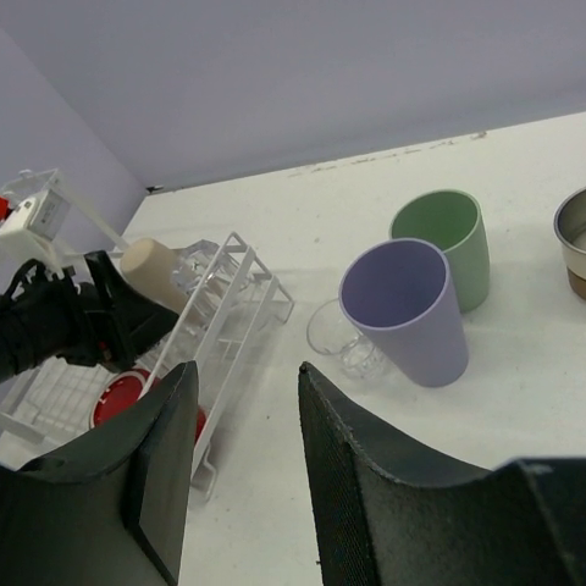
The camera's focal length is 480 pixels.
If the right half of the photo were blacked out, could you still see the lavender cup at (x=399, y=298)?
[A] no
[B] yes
A
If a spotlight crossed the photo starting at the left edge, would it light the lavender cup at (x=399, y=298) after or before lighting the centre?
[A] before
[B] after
B
